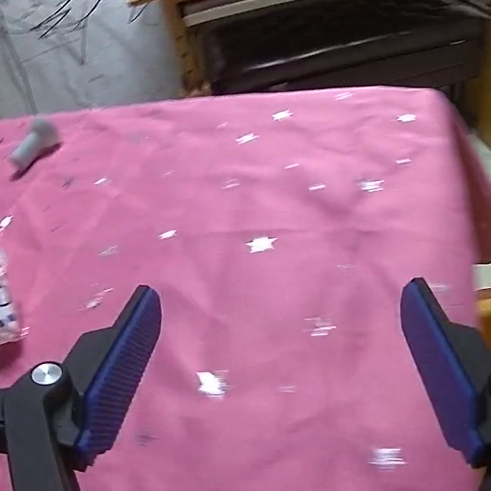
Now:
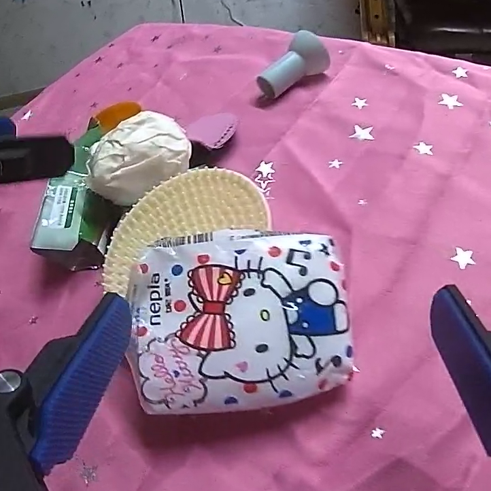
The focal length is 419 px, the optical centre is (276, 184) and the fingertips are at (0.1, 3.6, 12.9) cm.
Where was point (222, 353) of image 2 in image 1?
out of view
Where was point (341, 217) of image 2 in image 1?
[38, 242]
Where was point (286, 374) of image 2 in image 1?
out of view
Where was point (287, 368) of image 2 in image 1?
out of view
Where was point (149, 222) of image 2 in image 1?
out of view
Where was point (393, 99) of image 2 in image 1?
[95, 150]
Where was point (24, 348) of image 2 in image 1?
out of view
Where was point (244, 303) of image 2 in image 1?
out of view
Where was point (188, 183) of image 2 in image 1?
out of view
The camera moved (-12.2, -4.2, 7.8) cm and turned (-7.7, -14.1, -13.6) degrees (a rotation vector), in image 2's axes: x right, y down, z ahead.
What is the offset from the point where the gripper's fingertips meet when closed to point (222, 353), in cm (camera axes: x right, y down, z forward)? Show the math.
Match in image 1: out of view, so can't triangulate
Depth by eye ≈ 12.4 cm
Right of the camera ≈ -1.7 cm
Down from the camera ≈ 5.3 cm
Offset = (right, down, depth) - fingertips = (-1.7, 5.3, 12.4) - (0.1, 3.6, 12.9) = (-1.8, 1.7, -0.5) cm
Would the fingertips close on that exact spot? maybe
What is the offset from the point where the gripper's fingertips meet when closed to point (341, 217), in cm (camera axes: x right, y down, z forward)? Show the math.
Match in image 1: (38, 242)
Lens distortion: too large to triangulate
Depth by eye ≈ 19.4 cm
Right of the camera = (x - centre x) * depth / focal length = (341 - 276) * 19.4 / 419 = 3.0 cm
Down from the camera = (y - centre y) * depth / focal length = (217 - 184) * 19.4 / 419 = 1.5 cm
Offset = (right, down, depth) - fingertips = (3.0, 1.5, 19.4) - (0.1, 3.6, 12.9) = (2.9, -2.1, 6.5) cm
Would the fingertips close on that exact spot? no
